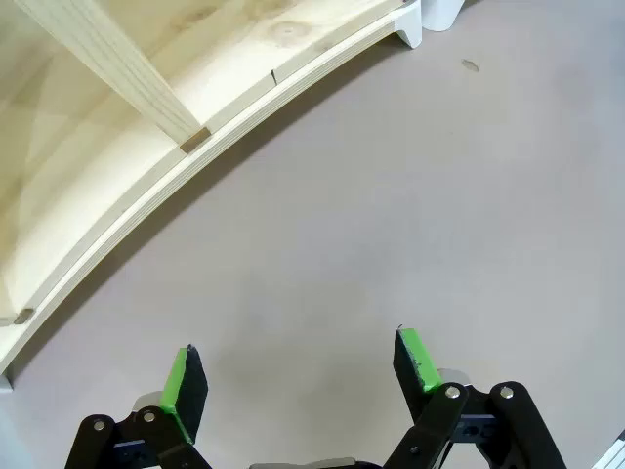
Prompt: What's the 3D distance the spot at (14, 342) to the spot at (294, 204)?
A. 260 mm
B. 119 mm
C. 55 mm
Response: A

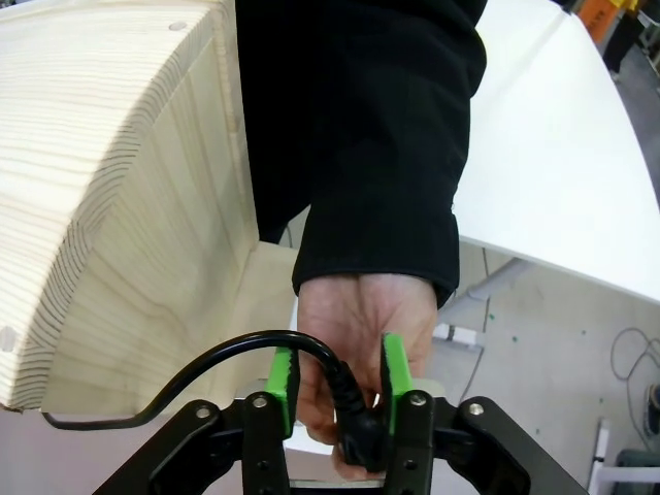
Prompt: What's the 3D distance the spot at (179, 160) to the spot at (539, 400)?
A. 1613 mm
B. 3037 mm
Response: A

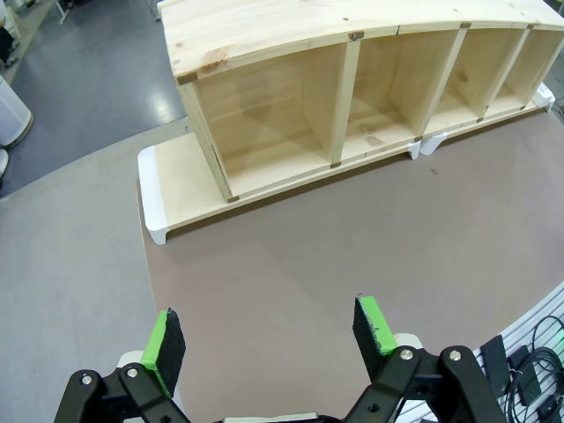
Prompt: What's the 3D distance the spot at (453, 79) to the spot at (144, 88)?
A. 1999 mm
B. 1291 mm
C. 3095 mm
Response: A

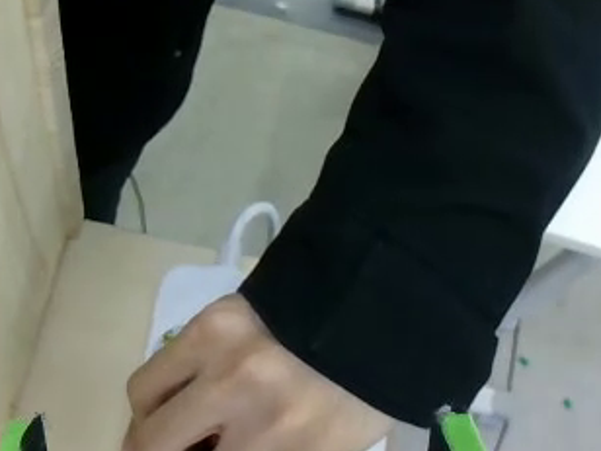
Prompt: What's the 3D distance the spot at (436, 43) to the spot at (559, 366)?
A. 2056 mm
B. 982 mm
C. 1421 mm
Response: C

